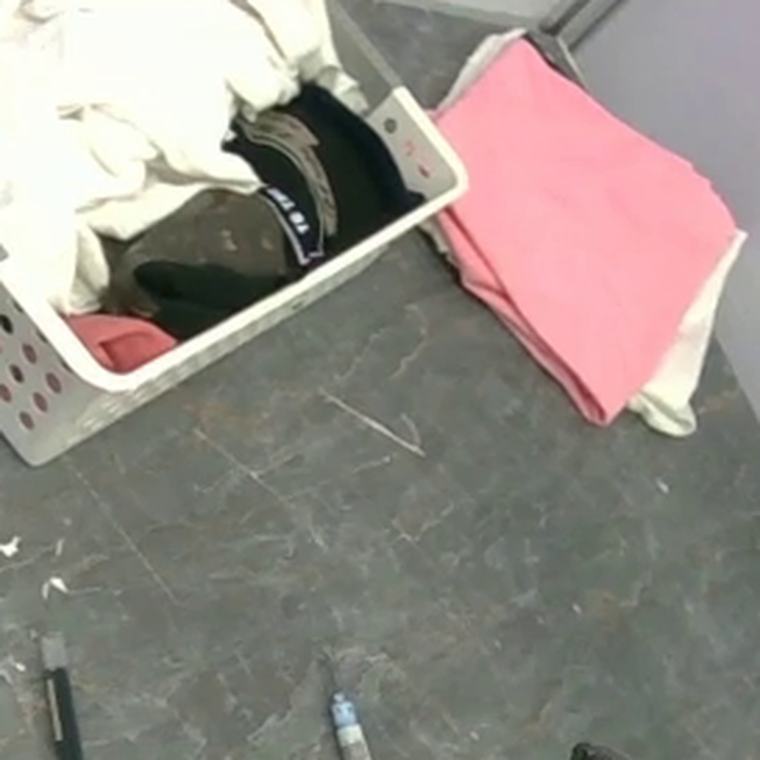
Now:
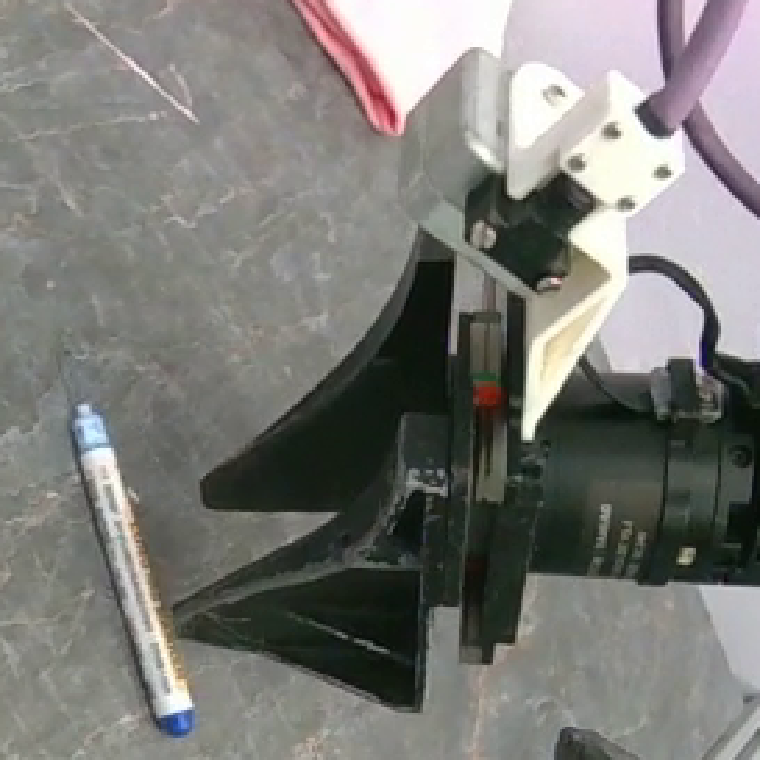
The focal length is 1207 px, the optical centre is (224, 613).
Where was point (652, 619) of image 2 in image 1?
out of view
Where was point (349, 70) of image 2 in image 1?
[561, 377]
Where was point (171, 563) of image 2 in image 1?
out of view
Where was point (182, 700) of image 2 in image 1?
out of view
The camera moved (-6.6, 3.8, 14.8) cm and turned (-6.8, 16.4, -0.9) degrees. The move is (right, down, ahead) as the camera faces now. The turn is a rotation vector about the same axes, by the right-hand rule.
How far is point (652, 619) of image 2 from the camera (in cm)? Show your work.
Same point in image 1: out of view, so can't triangulate
Depth by eye ≈ 68.6 cm
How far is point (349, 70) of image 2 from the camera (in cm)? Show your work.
Same point in image 1: (561, 377)
Lens distortion: small
Corrected for the turn = (561, 377) rotated by (6.8, -16.4, 0.9) degrees = (216, 238)
Parallax in y = 238 − 70 = 168 px
Pixels from centre = 238 − 613 = -375 px
Depth = (focal length × move down − pixels from centre × move ahead) / parallax = (1207 × 3.8 − (-375) × 14.8) / 168 = (4586.6 − (-5550)) / 168 = 10136.6 / 168 = 60.3 cm
